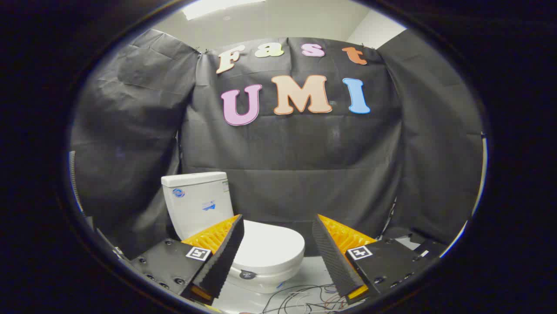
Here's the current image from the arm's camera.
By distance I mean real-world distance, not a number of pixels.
distance between the spot at pixel <386, 184> and the spot at pixel <357, 85> - 76.9 cm
the spot at pixel <357, 85> distance from lens - 70.4 cm
the spot at pixel <268, 134> distance from the spot at pixel <218, 133> - 34.2 cm
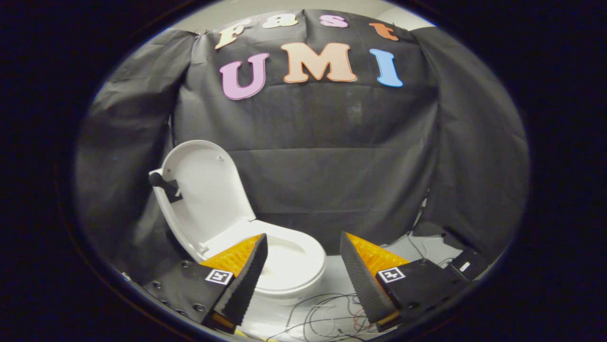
distance between the pale floor at pixel <336, 280> and the toilet lid at pixel <205, 190> - 73.6 cm
the black cloth wall at pixel <332, 181> distance from lens - 78.1 cm
the black cloth wall at pixel <332, 181> distance from the spot at pixel <327, 82> - 56.0 cm
